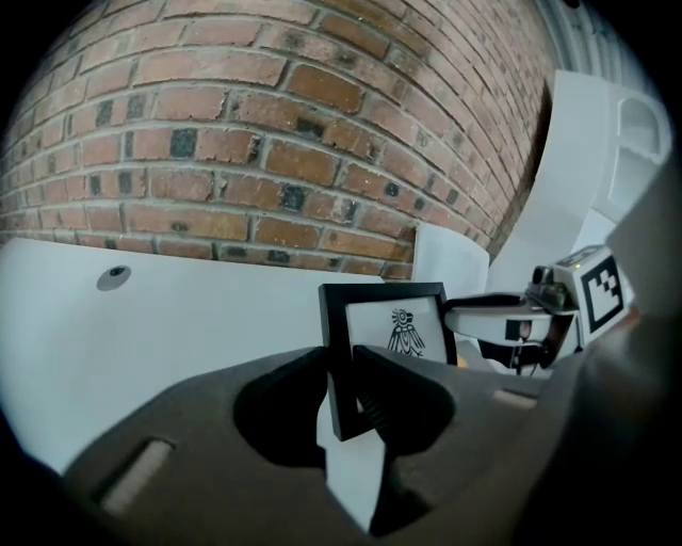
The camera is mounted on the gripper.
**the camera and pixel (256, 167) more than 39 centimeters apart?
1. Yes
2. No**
2.

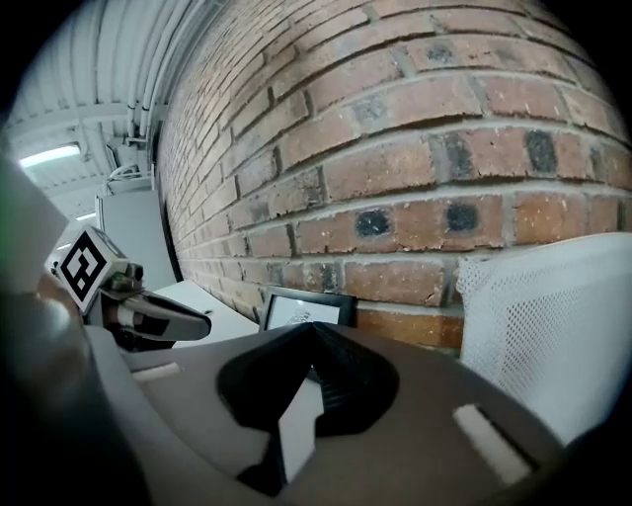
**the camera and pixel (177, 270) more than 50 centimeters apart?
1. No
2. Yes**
2.

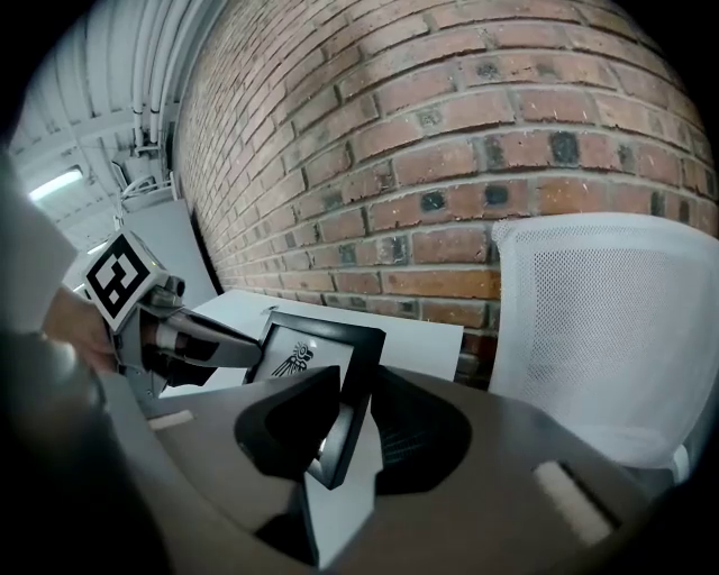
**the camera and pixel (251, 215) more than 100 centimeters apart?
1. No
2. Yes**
1.

